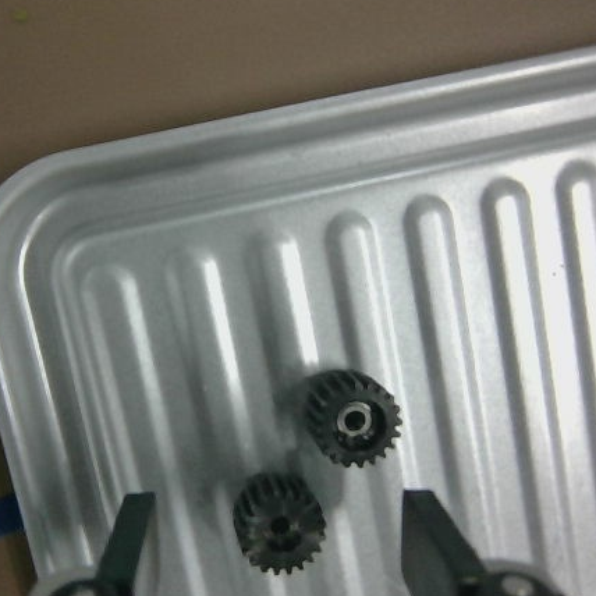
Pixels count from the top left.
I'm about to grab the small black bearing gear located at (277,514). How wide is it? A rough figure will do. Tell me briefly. The small black bearing gear located at (277,514): about 2 centimetres.
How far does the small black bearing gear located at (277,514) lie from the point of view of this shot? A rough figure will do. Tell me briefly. 16 centimetres or so.
